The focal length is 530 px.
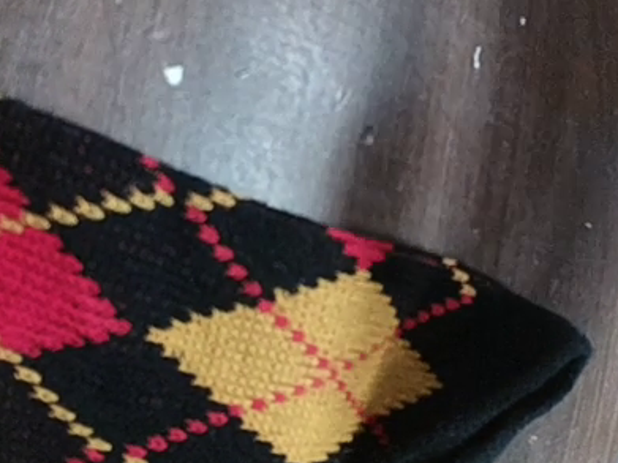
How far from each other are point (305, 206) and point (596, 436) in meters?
0.149

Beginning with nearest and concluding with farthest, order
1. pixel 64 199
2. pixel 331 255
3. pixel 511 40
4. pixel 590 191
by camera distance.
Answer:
1. pixel 64 199
2. pixel 331 255
3. pixel 511 40
4. pixel 590 191

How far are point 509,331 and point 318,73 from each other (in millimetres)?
61

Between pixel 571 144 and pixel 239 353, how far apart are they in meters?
0.110

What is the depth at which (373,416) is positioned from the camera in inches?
3.53

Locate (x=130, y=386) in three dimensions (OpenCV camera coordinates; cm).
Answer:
(-2.4, 2.1, 6.7)

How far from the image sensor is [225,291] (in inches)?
2.93

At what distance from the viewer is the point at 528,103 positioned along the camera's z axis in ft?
0.399

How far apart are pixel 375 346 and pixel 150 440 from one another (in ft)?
0.134

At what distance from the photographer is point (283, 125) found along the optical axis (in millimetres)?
85

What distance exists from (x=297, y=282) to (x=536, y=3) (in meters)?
0.101

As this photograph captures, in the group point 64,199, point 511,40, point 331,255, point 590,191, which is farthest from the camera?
point 590,191

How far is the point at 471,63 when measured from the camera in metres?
0.109

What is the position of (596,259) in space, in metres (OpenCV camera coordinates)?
(0.089, 0.008, 0.148)

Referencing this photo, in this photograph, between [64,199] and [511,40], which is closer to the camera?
[64,199]

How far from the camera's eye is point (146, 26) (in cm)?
7.1

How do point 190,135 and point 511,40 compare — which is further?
point 511,40

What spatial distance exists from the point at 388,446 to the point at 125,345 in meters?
0.051

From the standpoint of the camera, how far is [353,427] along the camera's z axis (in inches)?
3.44

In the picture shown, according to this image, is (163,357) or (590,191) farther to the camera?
(590,191)

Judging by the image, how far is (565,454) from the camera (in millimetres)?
149

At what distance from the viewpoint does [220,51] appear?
7.8 centimetres

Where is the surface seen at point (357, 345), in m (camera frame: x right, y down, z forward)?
(0.008, 0.019, 0.087)
